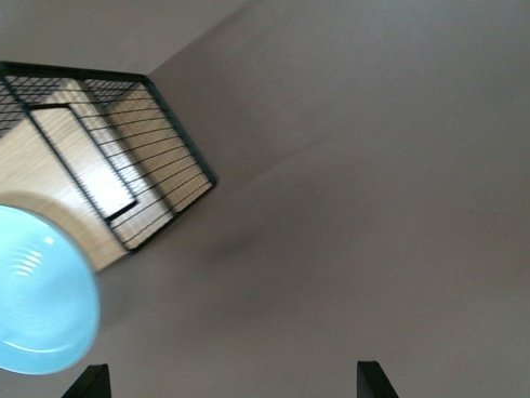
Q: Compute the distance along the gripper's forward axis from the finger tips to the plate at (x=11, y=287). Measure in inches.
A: 10.1 in.
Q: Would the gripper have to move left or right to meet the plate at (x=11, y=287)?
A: Left.
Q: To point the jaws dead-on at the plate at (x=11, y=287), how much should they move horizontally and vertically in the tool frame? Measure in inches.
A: 9.5 in to the left / 1.6 in down.
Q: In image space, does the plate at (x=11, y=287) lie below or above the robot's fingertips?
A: Above.
